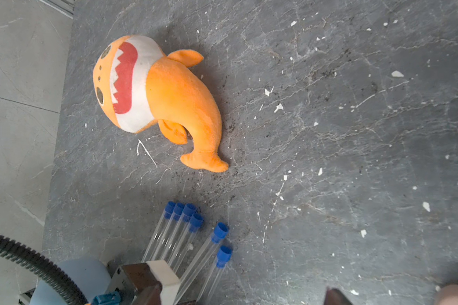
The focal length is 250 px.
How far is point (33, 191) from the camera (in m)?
0.62
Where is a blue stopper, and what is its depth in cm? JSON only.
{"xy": [226, 251], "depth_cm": 28.0}
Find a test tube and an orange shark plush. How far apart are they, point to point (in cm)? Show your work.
Test tube: pixel (165, 219), depth ≈ 34.4 cm
Orange shark plush: pixel (150, 91), depth ≈ 29.2 cm
Difference across the image ≈ 15.4 cm
Depth difference = 34.4 - 29.2 = 5.2 cm
Distance = √(difference across the image² + depth difference²) = √(15.4² + 5.2²) = 16.3 cm
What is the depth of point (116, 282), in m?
0.19
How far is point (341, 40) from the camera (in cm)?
24.1
